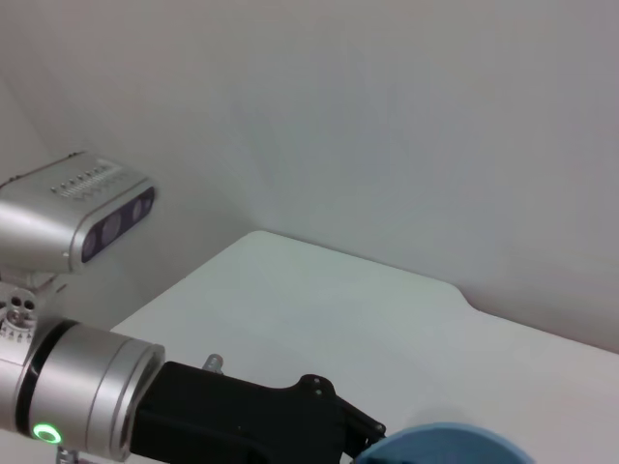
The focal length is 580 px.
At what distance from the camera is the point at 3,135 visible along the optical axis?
1084 mm

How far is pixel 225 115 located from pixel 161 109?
0.142 m

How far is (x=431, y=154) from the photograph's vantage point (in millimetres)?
505

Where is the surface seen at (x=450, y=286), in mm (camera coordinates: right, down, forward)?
(134, 53, 586)

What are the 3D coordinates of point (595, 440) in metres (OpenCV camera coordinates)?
(0.184, 0.136, 0.389)

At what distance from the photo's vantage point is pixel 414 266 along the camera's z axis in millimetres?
612

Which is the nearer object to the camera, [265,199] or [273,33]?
[273,33]

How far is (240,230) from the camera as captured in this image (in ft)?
2.768

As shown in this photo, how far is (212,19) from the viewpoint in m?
0.594

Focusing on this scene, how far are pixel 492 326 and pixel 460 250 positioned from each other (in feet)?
0.244

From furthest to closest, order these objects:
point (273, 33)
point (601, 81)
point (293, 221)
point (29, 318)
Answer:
point (293, 221)
point (273, 33)
point (601, 81)
point (29, 318)

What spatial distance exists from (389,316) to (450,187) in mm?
149

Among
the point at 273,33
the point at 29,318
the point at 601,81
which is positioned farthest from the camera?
the point at 273,33

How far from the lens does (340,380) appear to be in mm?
530

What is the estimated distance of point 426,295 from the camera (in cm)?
58.9

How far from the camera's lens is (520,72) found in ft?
1.352

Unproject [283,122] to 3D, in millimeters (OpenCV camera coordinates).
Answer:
(-34, -117, 618)

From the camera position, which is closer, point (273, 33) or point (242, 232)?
point (273, 33)

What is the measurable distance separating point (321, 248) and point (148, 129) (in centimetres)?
31.3

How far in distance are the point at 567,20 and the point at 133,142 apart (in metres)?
0.681

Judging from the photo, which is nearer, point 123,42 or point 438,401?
point 438,401

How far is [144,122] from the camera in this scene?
83.4 centimetres

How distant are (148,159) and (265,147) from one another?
300 mm
